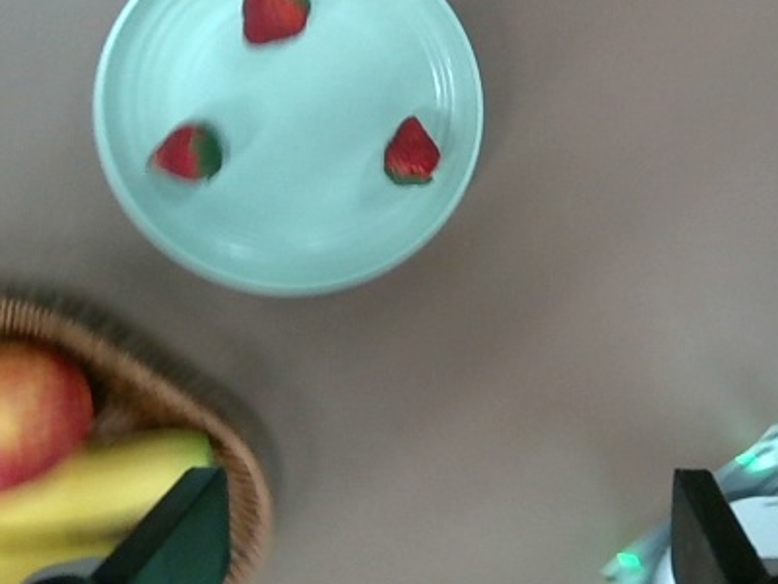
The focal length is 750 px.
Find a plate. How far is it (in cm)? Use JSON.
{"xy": [313, 222], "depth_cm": 43.7}
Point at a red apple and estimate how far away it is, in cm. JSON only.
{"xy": [0, 414], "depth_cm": 35.7}
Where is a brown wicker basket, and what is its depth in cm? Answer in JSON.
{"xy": [187, 394], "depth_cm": 43.1}
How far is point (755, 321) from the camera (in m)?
0.579
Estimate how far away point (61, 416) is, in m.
0.377
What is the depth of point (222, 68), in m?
0.397
